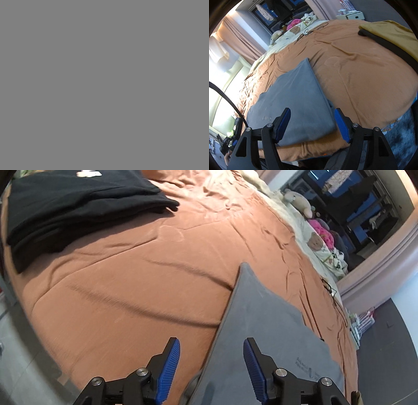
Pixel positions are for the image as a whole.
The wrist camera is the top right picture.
Give me the range from the camera to the spot at pixel <362, 87>. A rough figure will do.
Answer: around 0.19 meters
Give me the range from the camera to the spot at pixel <369, 112>. A rough figure will do.
Answer: around 0.16 meters
Give me the range from the camera to the spot at pixel <358, 42>. A rough figure will do.
Answer: around 0.30 meters
Give me the range from the camera to the spot at pixel <335, 72>. A rough figure will do.
Answer: around 0.27 meters
Give me the range from the camera to the spot at pixel <369, 106>. A rough figure will do.
Answer: around 0.16 meters
Give me the range from the camera to the spot at pixel <323, 74>. A rough figure will do.
Answer: around 0.30 meters
